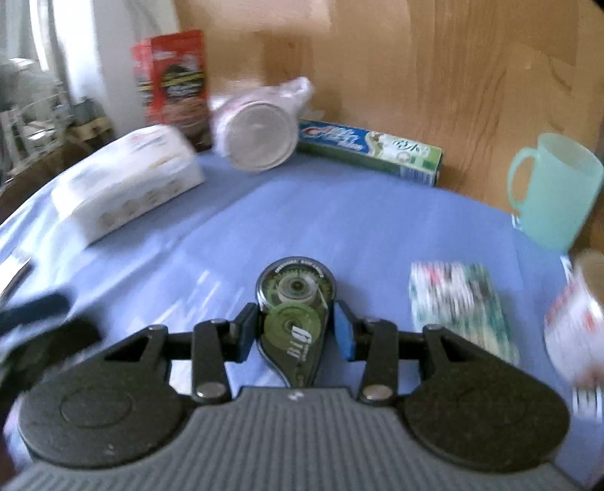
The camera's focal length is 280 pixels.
Operator: camera to the point at (54, 258) distance pls
(A) 22.9 cm
(B) 12.8 cm
Robot: A
Operator: Estimate how far from the lens the point at (125, 110) is.
(A) 13.8 cm
(B) 57.1 cm
(C) 6.8 cm
(D) 28.1 cm
Robot: B
Operator: How far is the point at (54, 258) away from the point at (102, 261)?
(A) 8.8 cm
(B) 1.0 cm
(C) 2.1 cm
(D) 4.3 cm
Robot: A
Operator: the depth at the point at (102, 261)?
(A) 98.9 cm
(B) 46.7 cm
(C) 22.0 cm
Robot: C
Operator: How do the point at (250, 60) and the point at (267, 218) compare, which is closer to the camera?
(A) the point at (267, 218)
(B) the point at (250, 60)
Robot: A
Operator: Is the point at (471, 213) or the point at (203, 30) the nearer one?
(A) the point at (203, 30)
(B) the point at (471, 213)
Robot: B
Operator: Measure the point at (250, 60) to the point at (203, 30), straight line.
(A) 3.6 cm
(B) 28.7 cm
(C) 14.4 cm
(D) 7.2 cm
Robot: C
